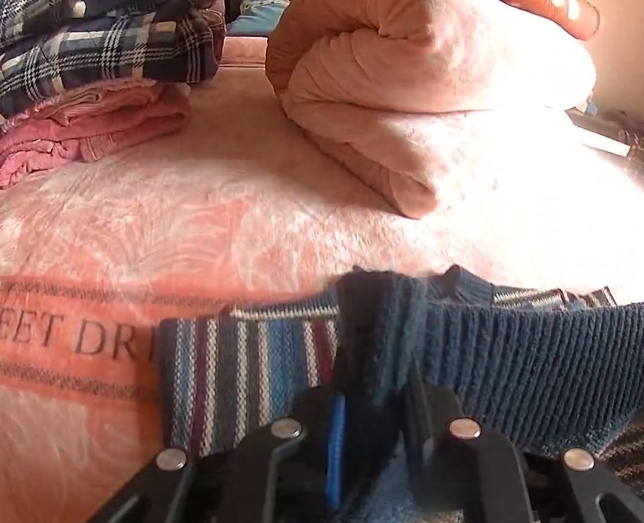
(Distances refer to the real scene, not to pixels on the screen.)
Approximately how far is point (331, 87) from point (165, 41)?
28.8cm

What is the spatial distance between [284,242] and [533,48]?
446 mm

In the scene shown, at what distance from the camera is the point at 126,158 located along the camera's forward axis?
56.7 cm

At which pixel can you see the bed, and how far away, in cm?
(68,247), 39.9 cm

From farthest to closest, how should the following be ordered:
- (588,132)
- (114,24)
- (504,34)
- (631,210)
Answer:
(588,132) → (631,210) → (114,24) → (504,34)

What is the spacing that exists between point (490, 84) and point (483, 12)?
10.6 cm

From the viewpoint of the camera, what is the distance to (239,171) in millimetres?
563

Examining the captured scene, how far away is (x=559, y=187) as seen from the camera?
0.694m

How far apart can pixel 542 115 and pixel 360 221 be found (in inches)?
18.13

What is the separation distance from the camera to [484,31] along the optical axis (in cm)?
36.2

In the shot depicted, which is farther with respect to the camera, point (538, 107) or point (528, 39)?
point (538, 107)

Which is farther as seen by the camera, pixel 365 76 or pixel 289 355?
pixel 365 76

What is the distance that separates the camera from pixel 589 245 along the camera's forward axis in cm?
54.3

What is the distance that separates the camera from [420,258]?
1.497ft

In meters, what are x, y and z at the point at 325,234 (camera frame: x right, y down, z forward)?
(0.004, -0.034, 0.473)

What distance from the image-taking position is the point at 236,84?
34.89 inches

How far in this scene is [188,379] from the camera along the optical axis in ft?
0.926

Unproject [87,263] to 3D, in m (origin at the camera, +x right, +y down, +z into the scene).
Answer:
(-0.284, 0.001, 0.386)
